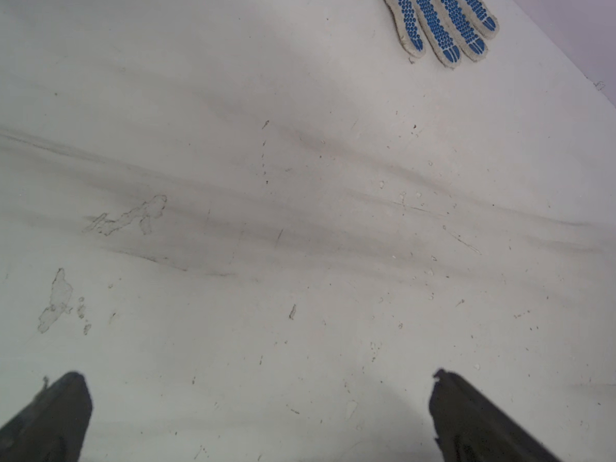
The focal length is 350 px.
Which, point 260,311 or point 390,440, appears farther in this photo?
point 390,440

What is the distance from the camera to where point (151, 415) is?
0.181 metres

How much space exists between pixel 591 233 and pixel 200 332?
37.2cm

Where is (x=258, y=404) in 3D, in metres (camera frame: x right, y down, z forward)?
(-0.030, 0.092, 0.206)

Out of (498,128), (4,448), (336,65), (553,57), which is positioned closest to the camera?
(4,448)

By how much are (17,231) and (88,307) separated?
0.052 metres

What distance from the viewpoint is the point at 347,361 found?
0.235 metres

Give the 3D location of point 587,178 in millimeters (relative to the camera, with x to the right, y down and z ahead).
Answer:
(274, -52, 380)

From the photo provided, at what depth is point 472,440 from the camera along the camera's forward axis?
0.092m

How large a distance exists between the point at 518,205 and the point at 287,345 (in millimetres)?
241

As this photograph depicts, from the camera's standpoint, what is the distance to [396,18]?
0.300m

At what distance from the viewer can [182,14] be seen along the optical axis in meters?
0.220

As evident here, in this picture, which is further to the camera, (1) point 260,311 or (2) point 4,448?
(1) point 260,311

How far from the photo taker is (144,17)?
208 mm

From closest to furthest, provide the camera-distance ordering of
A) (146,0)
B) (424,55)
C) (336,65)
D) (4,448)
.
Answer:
(4,448) → (146,0) → (336,65) → (424,55)

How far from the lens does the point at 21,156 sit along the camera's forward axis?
168mm

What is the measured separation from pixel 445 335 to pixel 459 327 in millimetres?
14

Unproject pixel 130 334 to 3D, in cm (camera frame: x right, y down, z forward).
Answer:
(-9.6, 5.1, 18.1)

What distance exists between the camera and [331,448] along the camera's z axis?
22.2cm

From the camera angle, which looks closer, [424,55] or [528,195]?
[424,55]

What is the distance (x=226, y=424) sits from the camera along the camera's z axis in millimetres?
197

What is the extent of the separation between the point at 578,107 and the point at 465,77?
0.155 meters

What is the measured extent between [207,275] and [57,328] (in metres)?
0.079
